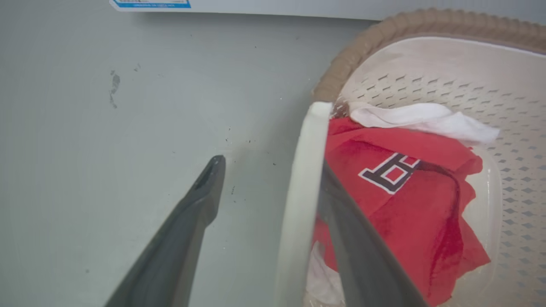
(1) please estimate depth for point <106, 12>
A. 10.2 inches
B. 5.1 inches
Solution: A
